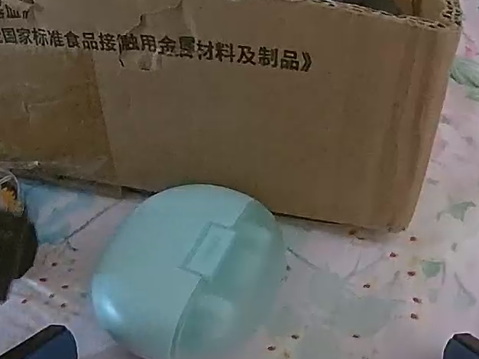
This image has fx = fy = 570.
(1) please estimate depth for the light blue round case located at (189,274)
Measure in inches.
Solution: The depth is 5.5 inches.
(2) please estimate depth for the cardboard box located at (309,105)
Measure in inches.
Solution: The depth is 5.8 inches.
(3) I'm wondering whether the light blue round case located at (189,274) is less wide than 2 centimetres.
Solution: Nope.
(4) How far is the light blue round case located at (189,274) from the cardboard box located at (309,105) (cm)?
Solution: Best guess: 5.3 centimetres.
